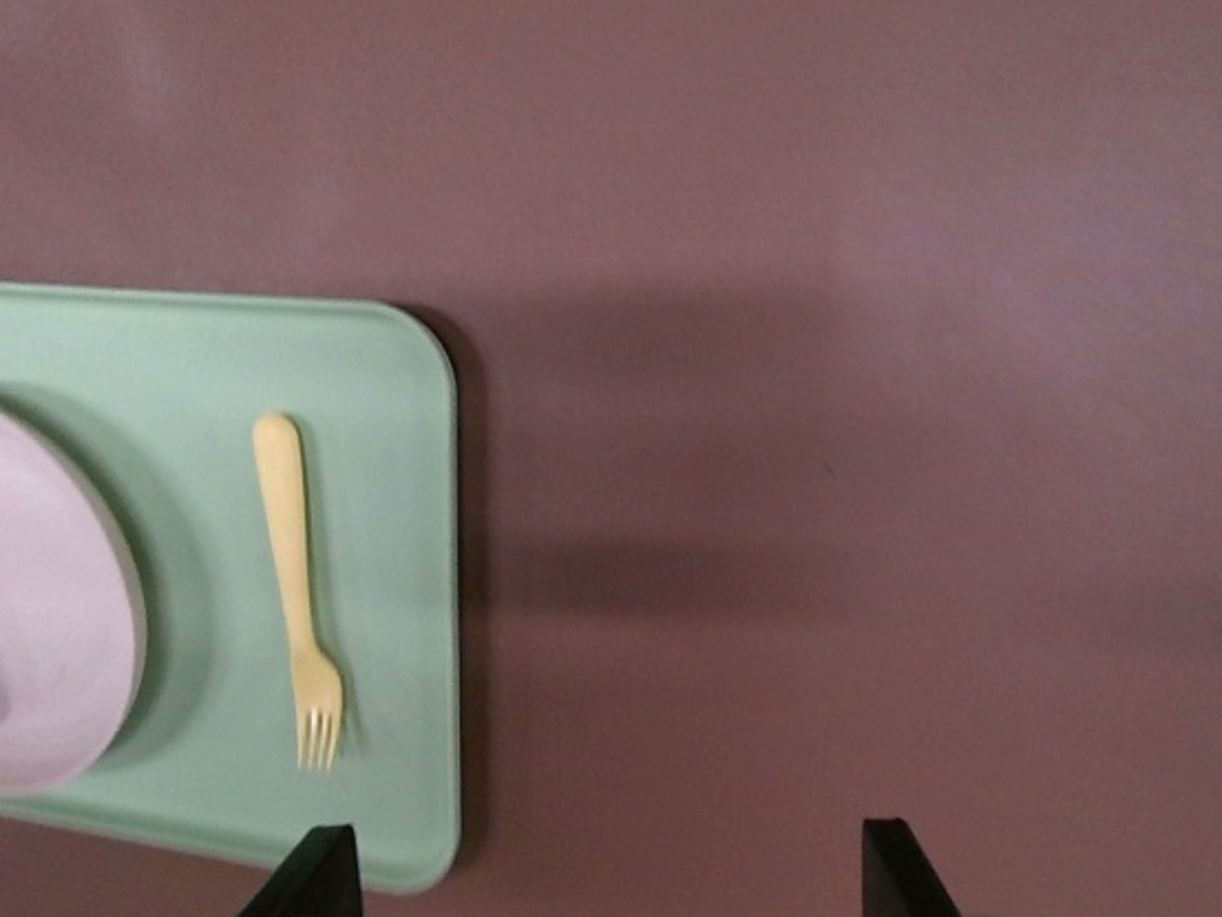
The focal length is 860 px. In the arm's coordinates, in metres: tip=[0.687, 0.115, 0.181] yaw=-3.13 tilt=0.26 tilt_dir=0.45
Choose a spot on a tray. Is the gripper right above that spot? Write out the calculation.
Tray: pixel (149, 385)
Spot straight below the gripper: (744, 571)
Error right in the image ≈ -0.260 m
Error up in the image ≈ 0.074 m
Image right, in the arm's axes = (cos(yaw), sin(yaw)) = (cos(-3.13), sin(-3.13)) = (-1.000, -0.012)
Image up, in the arm's axes = (-sin(yaw), cos(yaw)) = (0.012, -1.000)
Move = error right · image right + error up · image up = -0.260 · (-1.000, -0.012) + 0.074 · (0.012, -1.000) = (0.261, -0.071) m
Goal = tip + move = (0.687, 0.115) + (0.261, -0.071) = (0.948, 0.044) m
Distance to move = √(0.261² + (-0.071)²) = 0.270 m
Lined up (within 0.02 m)? 0.270 ≥ 0.02, so no
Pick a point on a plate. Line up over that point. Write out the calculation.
Plate: pixel (51, 630)
Spot straight below the gripper: (744, 571)
Error right in the image ≈ -0.335 m
Error up in the image ≈ -0.043 m
Image right, in the arm's axes = (cos(yaw), sin(yaw)) = (cos(-3.13), sin(-3.13)) = (-1.000, -0.012)
Image up, in the arm's axes = (-sin(yaw), cos(yaw)) = (0.012, -1.000)
Move = error right · image right + error up · image up = -0.335 · (-1.000, -0.012) + (-0.043) · (0.012, -1.000) = (0.334, 0.047) m
Goal = tip + move = (0.687, 0.115) + (0.334, 0.047) = (1.021, 0.162) m
Distance to move = √(0.334² + 0.047²) = 0.337 m
Lined up before the move (within 0.02 m)? 0.337 ≥ 0.02, so no
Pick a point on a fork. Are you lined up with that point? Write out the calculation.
Fork: pixel (317, 683)
Spot straight below the gripper: (744, 571)
Error right in the image ≈ -0.193 m
Error up in the image ≈ -0.060 m
Image right, in the arm's axes = (cos(yaw), sin(yaw)) = (cos(-3.13), sin(-3.13)) = (-1.000, -0.012)
Image up, in the arm's axes = (-sin(yaw), cos(yaw)) = (0.012, -1.000)
Move = error right · image right + error up · image up = -0.193 · (-1.000, -0.012) + (-0.060) · (0.012, -1.000) = (0.192, 0.062) m
Goal = tip + move = (0.687, 0.115) + (0.192, 0.062) = (0.879, 0.177) m
Distance to move = √(0.192² + 0.062²) = 0.202 m
Lined up (within 0.02 m)? 0.202 ≥ 0.02, so no
